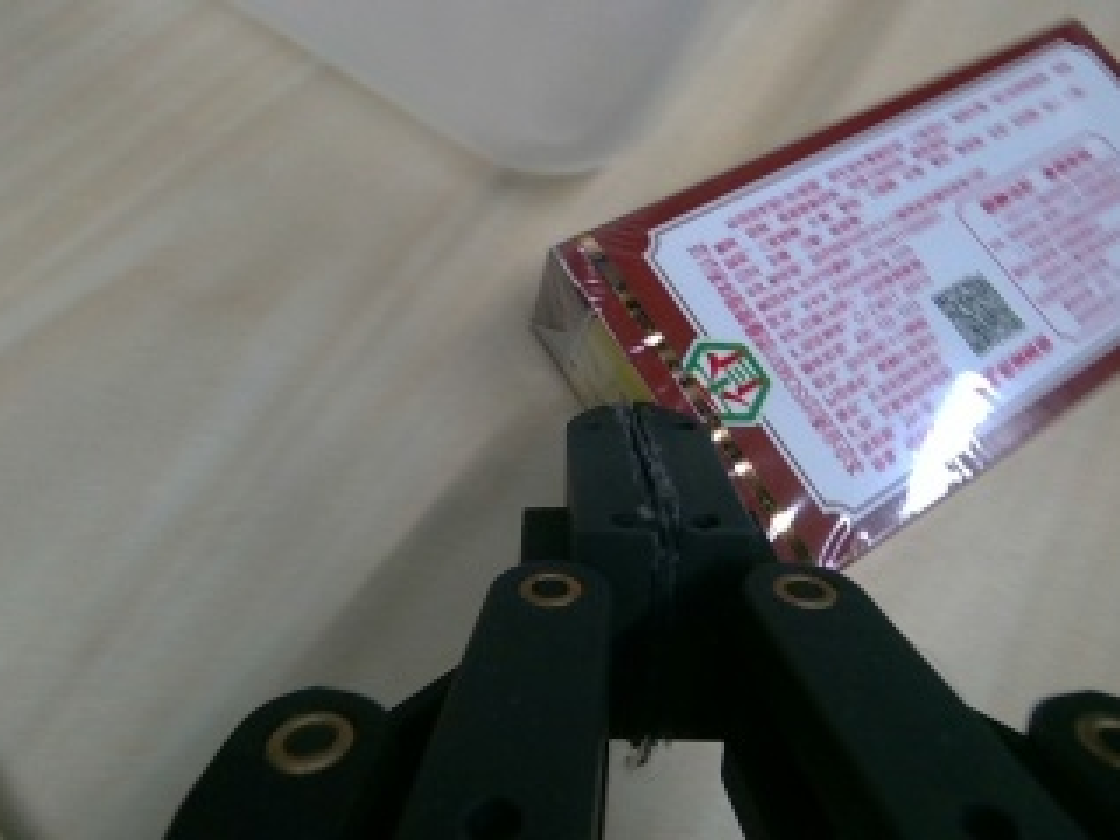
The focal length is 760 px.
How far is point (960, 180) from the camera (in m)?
0.142
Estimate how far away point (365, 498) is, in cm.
11.8
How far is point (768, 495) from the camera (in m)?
0.112
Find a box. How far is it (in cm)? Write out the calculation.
Pixel: (876, 299)
Opposite edges: (810, 136), (1019, 443)
Size in the image = √((1019 - 810)² + (443 - 136)²) = 371 px
Actual size ≈ 6.6 cm
Distance = focal length · actual size / size in the image = 760 · 6.6 / 371 = 13.5 cm
